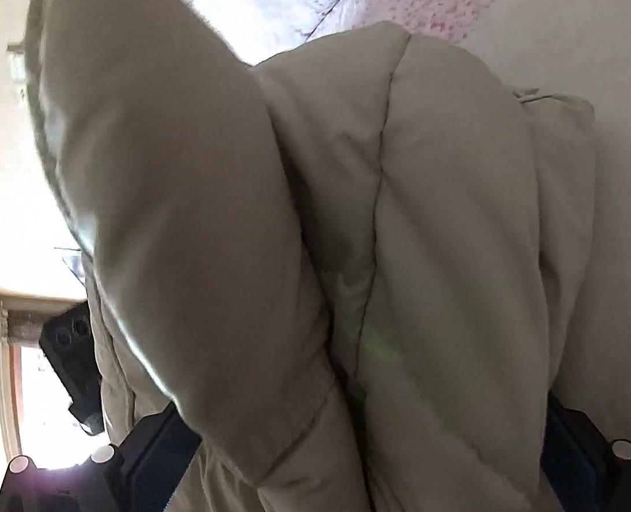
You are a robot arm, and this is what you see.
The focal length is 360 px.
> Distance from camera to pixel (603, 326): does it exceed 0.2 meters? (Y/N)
N
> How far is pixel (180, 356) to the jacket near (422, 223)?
0.058 meters
